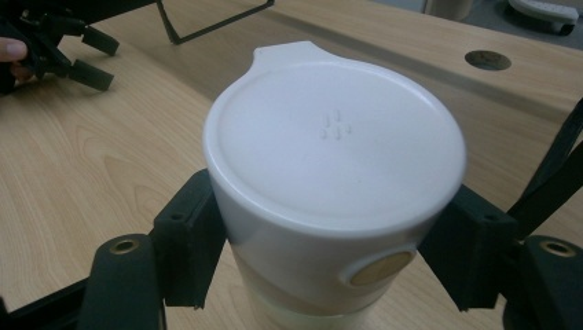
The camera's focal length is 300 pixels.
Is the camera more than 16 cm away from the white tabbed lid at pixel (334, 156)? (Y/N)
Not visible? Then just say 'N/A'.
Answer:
N.
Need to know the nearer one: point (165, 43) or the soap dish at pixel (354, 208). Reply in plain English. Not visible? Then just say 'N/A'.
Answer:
N/A
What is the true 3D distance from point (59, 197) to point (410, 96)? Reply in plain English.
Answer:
I get 27.2 cm.
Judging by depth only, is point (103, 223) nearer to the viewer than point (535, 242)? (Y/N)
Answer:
N.
